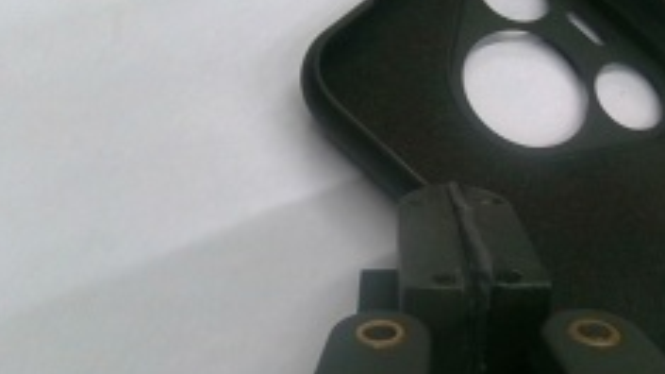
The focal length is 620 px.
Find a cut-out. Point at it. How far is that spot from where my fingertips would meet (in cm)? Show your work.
Where the fingertips would meet: at (439, 240), depth ≈ 11.2 cm
Cut-out: at (527, 94), depth ≈ 13.0 cm
Forward = object depth - fingertip depth = 13.0 - 11.2 = 1.8 cm
Right of the fingertips ≈ 2.0 cm
Down from the fingertips ≈ -3.0 cm
Straight-line distance = √(forward² + right² + down²) = √(1.8² + 2.0² + (-3.0)²) = 4.0 cm
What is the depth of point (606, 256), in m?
0.117
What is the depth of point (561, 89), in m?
0.133
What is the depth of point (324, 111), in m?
0.121
